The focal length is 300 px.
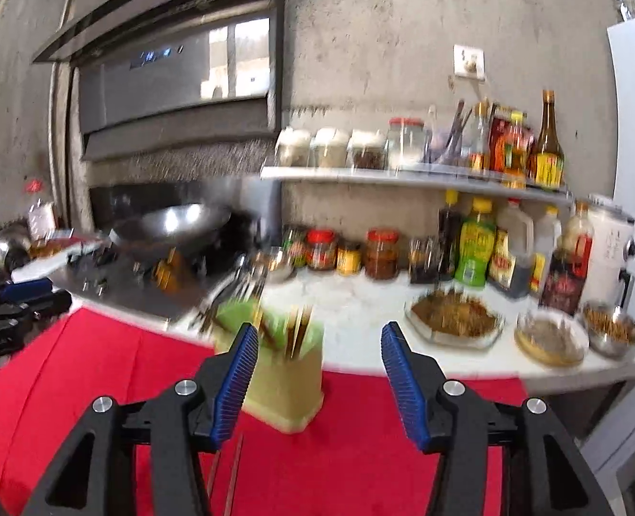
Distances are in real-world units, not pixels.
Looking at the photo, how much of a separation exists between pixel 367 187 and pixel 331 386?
54.4cm

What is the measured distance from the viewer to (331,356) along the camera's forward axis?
20.11 inches

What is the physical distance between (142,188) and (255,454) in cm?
99.9

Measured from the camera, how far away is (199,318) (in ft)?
1.99

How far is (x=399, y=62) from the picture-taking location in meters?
0.64

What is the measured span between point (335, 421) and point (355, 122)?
0.70 metres

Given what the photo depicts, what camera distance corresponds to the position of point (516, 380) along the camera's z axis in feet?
1.30

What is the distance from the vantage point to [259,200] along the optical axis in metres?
0.87

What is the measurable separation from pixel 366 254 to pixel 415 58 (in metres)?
0.56

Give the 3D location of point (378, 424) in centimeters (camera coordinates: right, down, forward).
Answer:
(8.5, 23.2, 36.0)

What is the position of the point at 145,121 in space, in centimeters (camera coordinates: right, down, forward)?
(-59.1, -47.0, 81.1)

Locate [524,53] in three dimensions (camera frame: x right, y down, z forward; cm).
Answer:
(58.6, -57.6, 52.6)

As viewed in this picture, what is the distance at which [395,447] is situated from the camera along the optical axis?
32.1 centimetres

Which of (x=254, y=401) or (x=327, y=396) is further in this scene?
(x=327, y=396)

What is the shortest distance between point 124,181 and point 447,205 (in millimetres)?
1141

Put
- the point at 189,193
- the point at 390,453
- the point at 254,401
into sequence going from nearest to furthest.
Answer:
the point at 390,453
the point at 254,401
the point at 189,193

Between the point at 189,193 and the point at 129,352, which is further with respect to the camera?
the point at 189,193

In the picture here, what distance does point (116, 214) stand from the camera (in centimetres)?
102.0

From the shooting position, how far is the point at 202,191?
89.6cm

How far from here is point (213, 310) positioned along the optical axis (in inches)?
25.22

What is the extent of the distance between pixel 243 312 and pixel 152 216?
64.4 centimetres

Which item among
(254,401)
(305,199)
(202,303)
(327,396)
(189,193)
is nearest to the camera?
(254,401)

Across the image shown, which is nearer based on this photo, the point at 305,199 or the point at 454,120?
the point at 454,120
